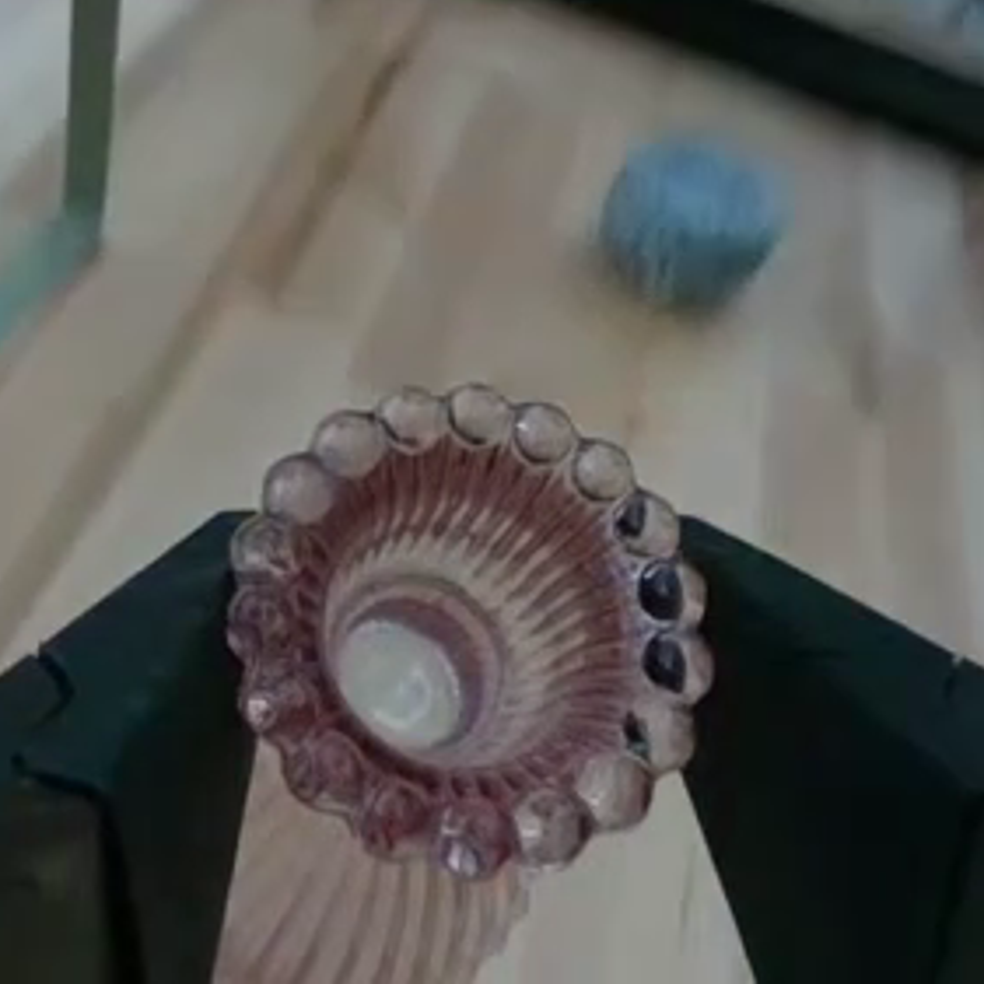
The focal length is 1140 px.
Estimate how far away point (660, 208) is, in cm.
40.3
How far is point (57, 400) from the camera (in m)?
0.325
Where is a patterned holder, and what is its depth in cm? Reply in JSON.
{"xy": [467, 604], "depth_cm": 10.0}
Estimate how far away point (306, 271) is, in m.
0.383
